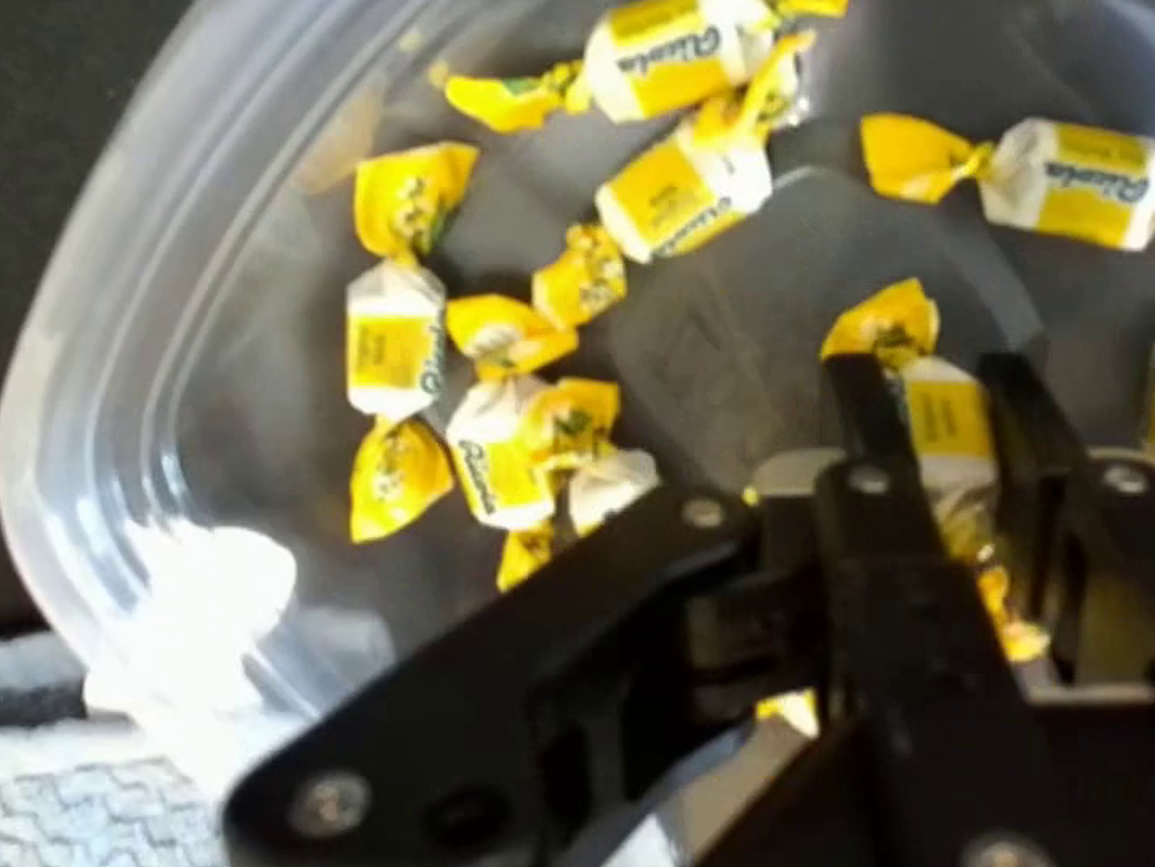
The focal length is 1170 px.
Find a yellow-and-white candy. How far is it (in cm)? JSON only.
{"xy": [1079, 181], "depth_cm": 16.0}
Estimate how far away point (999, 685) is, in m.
0.089
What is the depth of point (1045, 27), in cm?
16.4
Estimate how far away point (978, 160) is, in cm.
16.8
